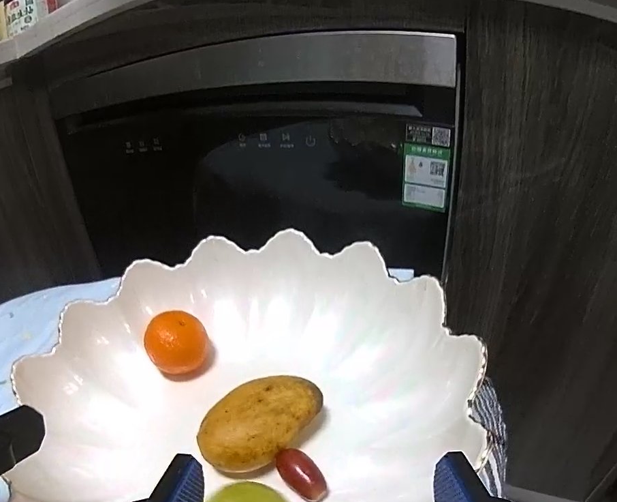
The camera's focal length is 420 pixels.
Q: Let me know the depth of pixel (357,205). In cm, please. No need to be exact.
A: 44
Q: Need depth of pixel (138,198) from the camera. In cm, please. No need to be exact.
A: 58
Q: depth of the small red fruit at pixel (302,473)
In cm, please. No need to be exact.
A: 19
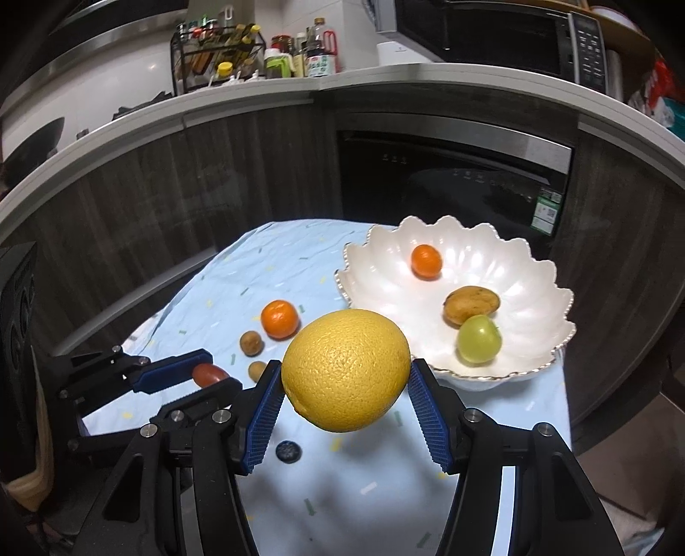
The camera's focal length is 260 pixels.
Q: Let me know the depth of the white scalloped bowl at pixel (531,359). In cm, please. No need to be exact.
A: 21
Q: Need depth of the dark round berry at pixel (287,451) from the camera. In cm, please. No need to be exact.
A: 19
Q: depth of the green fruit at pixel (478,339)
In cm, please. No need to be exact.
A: 22
